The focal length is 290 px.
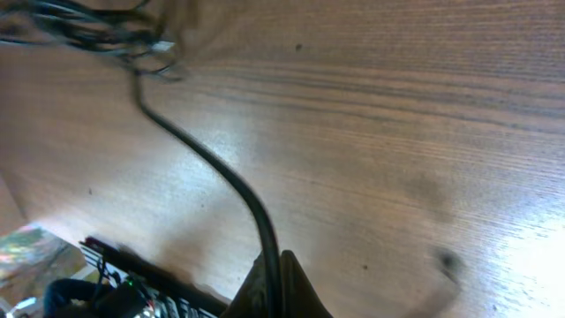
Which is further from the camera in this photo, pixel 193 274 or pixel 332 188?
pixel 193 274

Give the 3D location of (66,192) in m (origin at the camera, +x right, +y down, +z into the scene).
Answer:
(-0.433, 0.069, 0.576)

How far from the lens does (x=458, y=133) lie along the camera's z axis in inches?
7.67

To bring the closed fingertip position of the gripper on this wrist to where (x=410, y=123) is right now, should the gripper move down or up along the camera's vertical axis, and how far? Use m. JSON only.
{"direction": "up", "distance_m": 0.060}

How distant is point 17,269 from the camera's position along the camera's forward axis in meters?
2.07

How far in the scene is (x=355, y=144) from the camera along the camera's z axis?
0.768 feet

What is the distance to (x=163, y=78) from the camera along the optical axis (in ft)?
1.03

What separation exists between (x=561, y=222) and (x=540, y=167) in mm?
41

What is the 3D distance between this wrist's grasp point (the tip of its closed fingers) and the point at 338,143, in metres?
0.16

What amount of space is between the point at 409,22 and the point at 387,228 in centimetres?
16.3

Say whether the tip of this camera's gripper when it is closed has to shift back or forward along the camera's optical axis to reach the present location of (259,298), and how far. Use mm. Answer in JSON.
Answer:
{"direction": "back", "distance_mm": 33}

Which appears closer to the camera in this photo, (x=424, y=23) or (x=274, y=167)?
(x=424, y=23)

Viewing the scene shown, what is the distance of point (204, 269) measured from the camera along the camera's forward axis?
0.43 meters

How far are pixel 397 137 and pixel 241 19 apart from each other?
161 mm

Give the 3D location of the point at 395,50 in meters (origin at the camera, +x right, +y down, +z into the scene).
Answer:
(0.079, -0.073, 0.194)

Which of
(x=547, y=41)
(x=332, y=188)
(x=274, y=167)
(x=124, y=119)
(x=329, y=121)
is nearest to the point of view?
(x=547, y=41)

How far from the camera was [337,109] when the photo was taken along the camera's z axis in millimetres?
231

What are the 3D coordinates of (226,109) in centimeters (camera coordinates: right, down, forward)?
(-5.4, -4.9, 28.7)

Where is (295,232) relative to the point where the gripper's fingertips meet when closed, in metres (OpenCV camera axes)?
(0.017, 0.045, 0.210)

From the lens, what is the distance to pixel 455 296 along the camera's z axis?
9.53 inches

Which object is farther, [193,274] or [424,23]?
[193,274]

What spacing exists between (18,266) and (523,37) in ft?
9.67

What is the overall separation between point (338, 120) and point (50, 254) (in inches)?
110.18

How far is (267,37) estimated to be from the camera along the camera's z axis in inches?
9.31

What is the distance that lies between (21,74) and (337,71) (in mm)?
549

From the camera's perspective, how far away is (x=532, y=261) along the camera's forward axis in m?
0.20

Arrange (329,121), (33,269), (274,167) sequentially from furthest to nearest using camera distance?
(33,269) → (274,167) → (329,121)
